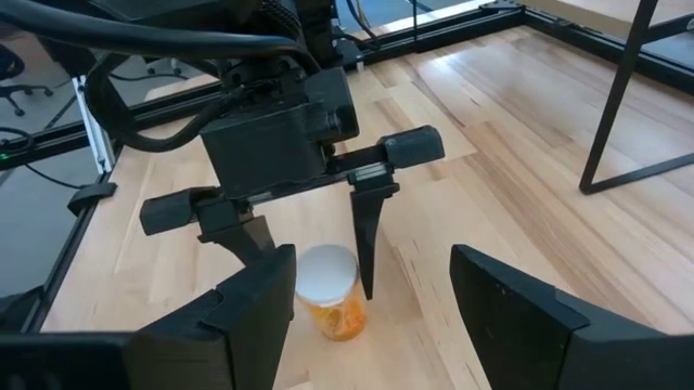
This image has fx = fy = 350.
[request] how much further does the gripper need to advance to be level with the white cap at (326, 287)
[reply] 91 mm
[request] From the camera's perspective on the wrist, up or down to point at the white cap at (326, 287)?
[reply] down
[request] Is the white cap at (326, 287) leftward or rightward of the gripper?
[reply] left
